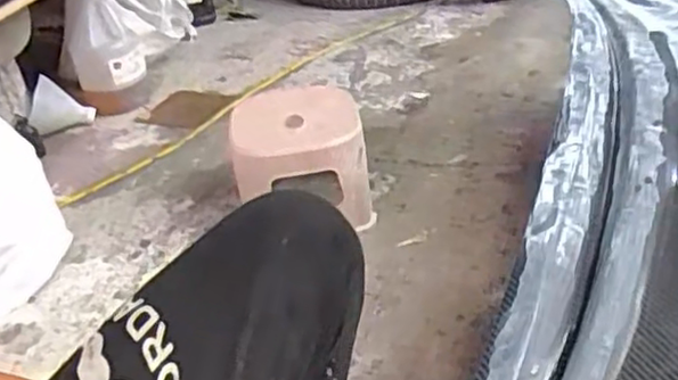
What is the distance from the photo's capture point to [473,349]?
99.9 cm

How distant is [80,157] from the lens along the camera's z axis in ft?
5.64

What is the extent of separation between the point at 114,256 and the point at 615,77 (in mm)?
880

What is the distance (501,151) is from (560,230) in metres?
0.72

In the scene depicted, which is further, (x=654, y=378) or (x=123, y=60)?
(x=123, y=60)

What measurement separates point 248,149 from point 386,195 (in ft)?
0.97

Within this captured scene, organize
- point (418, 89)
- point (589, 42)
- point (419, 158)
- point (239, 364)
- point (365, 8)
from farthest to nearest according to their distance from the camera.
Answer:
point (365, 8) > point (418, 89) > point (419, 158) > point (589, 42) > point (239, 364)

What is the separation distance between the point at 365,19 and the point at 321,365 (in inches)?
68.28

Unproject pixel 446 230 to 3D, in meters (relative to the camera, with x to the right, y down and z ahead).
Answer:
(0.186, 0.070, 1.262)

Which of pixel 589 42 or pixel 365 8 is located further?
pixel 365 8

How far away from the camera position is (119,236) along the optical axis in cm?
139.3

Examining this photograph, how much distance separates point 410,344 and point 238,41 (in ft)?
4.54

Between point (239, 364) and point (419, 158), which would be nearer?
point (239, 364)

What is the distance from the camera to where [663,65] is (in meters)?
0.97

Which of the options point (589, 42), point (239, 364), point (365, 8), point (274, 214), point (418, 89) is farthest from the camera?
point (365, 8)

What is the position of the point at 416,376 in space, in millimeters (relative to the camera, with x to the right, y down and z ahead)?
(106, 252, 990)

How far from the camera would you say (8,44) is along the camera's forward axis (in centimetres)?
166.4

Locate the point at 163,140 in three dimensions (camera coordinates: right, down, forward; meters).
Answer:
(-0.390, -0.111, 1.709)

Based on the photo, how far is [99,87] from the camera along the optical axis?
1.85m

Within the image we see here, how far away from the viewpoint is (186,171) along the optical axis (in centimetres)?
157.5

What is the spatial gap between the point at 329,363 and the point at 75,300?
2.708 ft

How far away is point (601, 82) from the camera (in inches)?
38.94

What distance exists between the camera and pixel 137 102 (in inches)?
73.08
